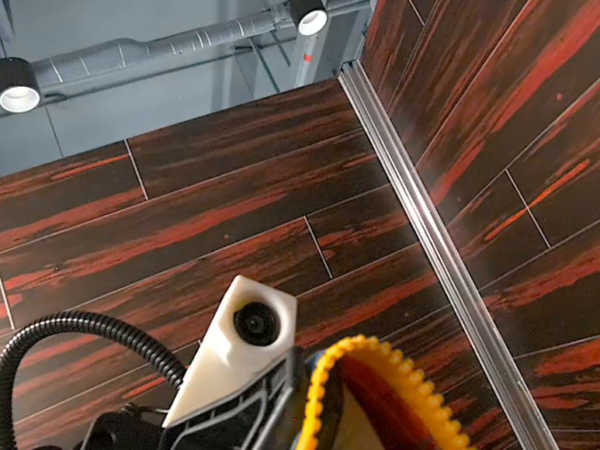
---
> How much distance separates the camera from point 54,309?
Approx. 76.7 centimeters
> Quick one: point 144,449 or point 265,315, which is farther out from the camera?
Point 265,315
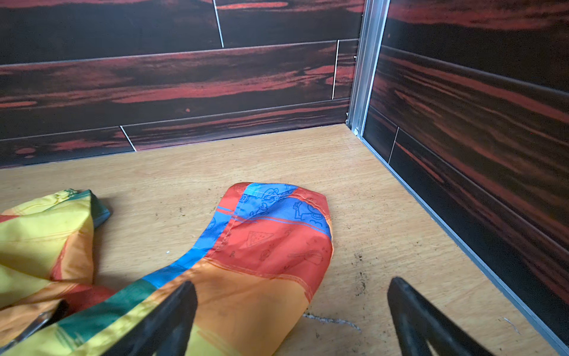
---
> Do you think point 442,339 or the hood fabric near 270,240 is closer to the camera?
Point 442,339
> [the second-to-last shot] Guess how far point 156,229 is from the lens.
Approx. 83.6 centimeters
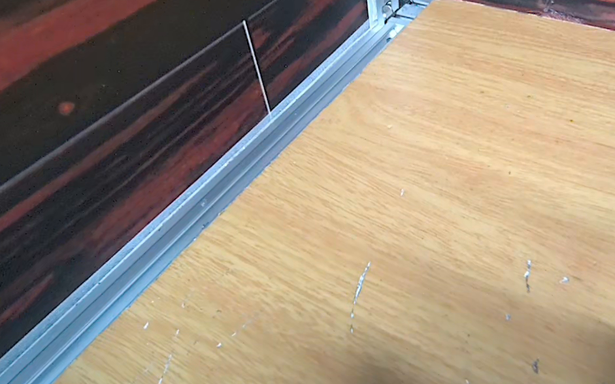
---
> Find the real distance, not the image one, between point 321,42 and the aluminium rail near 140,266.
Approx. 23.9 centimeters
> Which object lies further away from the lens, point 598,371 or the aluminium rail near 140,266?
The aluminium rail near 140,266
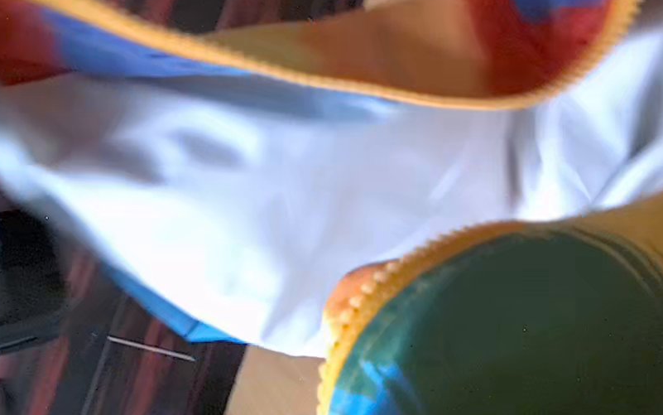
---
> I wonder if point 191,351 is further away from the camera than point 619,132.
Yes
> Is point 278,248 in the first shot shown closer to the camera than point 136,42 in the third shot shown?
No
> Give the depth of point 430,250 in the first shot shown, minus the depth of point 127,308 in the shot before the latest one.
64.6 centimeters
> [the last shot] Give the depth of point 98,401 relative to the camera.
Approx. 71.2 centimeters
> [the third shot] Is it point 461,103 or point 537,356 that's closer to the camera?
Point 537,356
